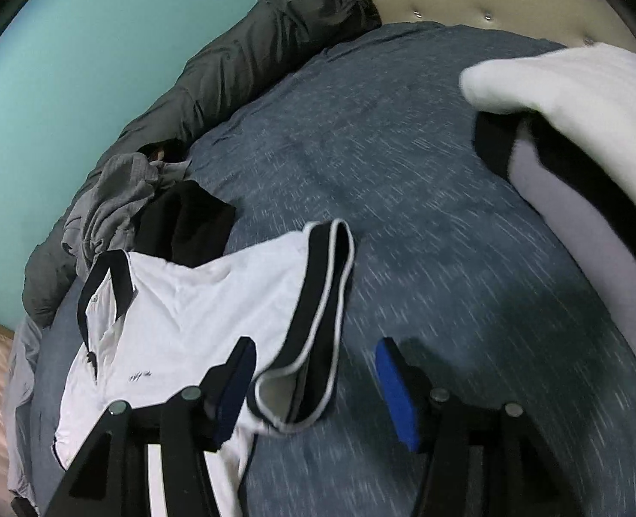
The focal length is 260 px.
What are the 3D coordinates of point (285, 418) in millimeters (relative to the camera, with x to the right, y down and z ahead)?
(-18, 85, 122)

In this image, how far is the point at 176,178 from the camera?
502 mm

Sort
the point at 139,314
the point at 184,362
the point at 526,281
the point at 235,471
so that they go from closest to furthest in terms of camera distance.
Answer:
the point at 526,281, the point at 235,471, the point at 184,362, the point at 139,314

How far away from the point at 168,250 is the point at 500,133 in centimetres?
33.7

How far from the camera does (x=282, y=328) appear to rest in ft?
0.560

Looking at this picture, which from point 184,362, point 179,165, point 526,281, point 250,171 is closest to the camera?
point 526,281

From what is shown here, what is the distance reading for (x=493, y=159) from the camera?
0.140 m

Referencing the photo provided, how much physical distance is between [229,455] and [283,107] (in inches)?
20.43

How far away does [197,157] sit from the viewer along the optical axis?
0.531 metres

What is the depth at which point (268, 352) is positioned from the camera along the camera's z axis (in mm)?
164

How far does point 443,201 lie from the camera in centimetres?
16.4

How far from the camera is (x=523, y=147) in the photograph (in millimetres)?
109

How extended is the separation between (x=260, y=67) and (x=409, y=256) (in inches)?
23.99

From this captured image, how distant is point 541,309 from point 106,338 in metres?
0.450

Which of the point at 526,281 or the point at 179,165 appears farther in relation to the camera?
the point at 179,165

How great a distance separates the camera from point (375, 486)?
9.4 cm

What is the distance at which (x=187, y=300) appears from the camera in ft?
0.760

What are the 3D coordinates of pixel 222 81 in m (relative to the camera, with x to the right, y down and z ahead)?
(-0.229, -0.436, 0.509)

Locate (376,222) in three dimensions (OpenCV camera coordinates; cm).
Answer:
(4.2, -2.7, 18.8)

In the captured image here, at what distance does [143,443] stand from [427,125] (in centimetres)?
29.3

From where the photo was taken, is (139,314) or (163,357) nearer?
(163,357)

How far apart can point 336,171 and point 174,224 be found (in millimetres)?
190
